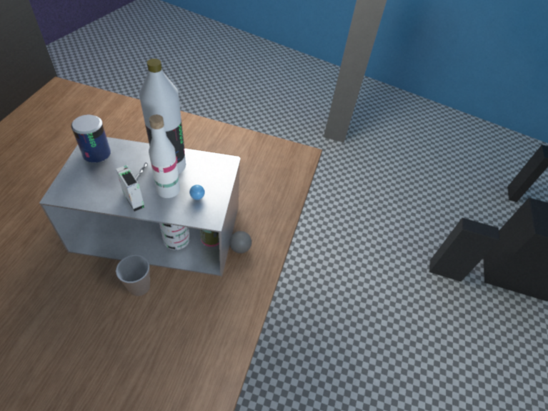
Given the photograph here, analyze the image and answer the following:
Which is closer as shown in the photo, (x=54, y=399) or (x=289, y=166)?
(x=54, y=399)

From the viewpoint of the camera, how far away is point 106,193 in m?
1.012

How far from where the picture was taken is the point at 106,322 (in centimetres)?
102.8

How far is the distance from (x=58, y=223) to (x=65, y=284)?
16.9 cm

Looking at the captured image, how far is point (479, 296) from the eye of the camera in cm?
221.1

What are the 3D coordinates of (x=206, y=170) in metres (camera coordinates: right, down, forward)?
(-0.188, -0.097, 1.094)

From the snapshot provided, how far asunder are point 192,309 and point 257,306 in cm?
17.7

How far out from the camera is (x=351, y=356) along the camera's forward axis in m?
1.933

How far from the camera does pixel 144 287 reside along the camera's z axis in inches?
41.63

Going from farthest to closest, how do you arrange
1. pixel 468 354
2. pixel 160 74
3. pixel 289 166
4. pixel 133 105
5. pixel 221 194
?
pixel 468 354
pixel 133 105
pixel 289 166
pixel 221 194
pixel 160 74

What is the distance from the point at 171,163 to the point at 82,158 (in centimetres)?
31.5

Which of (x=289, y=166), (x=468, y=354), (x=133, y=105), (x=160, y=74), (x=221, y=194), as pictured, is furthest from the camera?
(x=468, y=354)

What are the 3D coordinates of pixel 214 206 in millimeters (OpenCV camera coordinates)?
(-152, 4, 1016)

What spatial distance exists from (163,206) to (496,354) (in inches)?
74.14

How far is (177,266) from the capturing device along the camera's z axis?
3.750 ft

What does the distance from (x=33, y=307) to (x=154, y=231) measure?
1.208ft

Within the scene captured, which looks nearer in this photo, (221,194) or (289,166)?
(221,194)

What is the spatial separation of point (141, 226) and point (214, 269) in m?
0.274

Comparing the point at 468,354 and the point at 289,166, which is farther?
the point at 468,354

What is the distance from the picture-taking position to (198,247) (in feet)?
3.907

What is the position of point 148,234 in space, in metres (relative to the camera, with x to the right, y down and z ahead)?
(-0.383, 0.089, 1.203)

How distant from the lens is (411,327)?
2.056m

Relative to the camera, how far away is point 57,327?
3.309 ft
